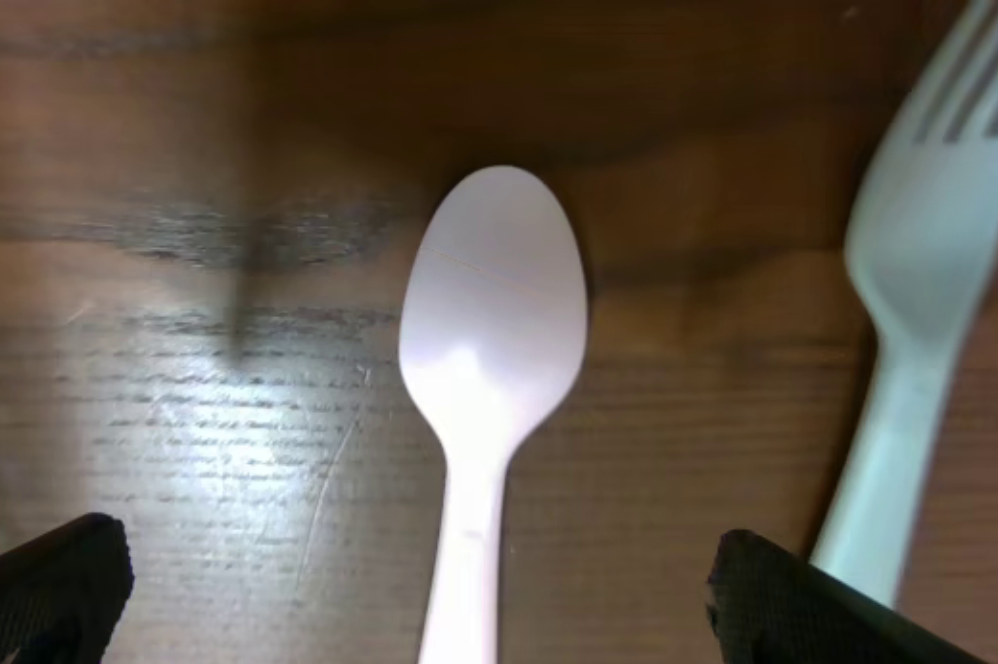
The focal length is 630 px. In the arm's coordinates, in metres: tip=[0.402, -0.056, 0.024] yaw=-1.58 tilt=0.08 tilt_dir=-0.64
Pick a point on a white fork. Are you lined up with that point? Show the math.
White fork: at (920, 288)
Going straight down, the gripper lands at: (406, 450)
Error right in the image ≈ 0.097 m
Error up in the image ≈ 0.036 m
Image right, in the arm's axes = (cos(yaw), sin(yaw)) = (cos(-1.58), sin(-1.58)) = (-0.009, -1.000)
Image up, in the arm's axes = (-sin(yaw), cos(yaw)) = (1.000, -0.009)
Move = error right × image right + error up × image up = 0.097 × (-0.009, -1.000) + 0.036 × (1.000, -0.009) = (0.035, -0.097) m
Target = tip + move = (0.402, -0.056) + (0.035, -0.097) = (0.437, -0.153) m
Distance to move = √(0.035² + (-0.097)²) = 0.103 m
Lined up (within 0.02 m)? 0.103 ≥ 0.02, so no
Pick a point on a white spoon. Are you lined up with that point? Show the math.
White spoon: at (488, 346)
Going straight down, the gripper lands at: (406, 450)
Error right in the image ≈ 0.016 m
Error up in the image ≈ 0.023 m
Image right, in the arm's axes = (cos(yaw), sin(yaw)) = (cos(-1.58), sin(-1.58)) = (-0.009, -1.000)
Image up, in the arm's axes = (-sin(yaw), cos(yaw)) = (1.000, -0.009)
Move = error right × image right + error up × image up = 0.016 × (-0.009, -1.000) + 0.023 × (1.000, -0.009) = (0.023, -0.016) m
Target = tip + move = (0.402, -0.056) + (0.023, -0.016) = (0.425, -0.072) m
Distance to move = √(0.023² + (-0.016)²) = 0.028 m
Lined up (within 0.02 m)? 0.028 ≥ 0.02, so no
